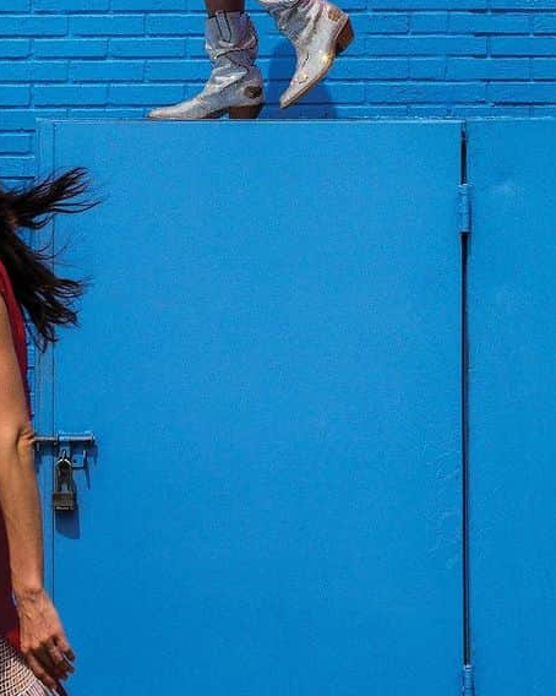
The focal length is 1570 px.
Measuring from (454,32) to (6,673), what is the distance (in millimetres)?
3269

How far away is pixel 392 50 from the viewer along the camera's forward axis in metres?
5.68

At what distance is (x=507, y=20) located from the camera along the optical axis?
5.70 meters

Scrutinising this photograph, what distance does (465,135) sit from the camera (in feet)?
14.2

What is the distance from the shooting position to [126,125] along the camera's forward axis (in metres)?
4.21

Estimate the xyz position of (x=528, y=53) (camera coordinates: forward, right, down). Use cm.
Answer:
(572, 91, -107)

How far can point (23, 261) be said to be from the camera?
3.37 m

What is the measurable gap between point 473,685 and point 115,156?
1719mm

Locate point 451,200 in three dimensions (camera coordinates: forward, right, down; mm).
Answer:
(4320, 472, -405)

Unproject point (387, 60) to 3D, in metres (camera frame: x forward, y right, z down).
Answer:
(5.68, 0.40, -1.04)

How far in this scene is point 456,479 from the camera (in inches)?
171

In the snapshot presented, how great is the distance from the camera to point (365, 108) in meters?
5.70

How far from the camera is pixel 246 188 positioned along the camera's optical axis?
168 inches

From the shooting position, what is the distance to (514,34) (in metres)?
5.71
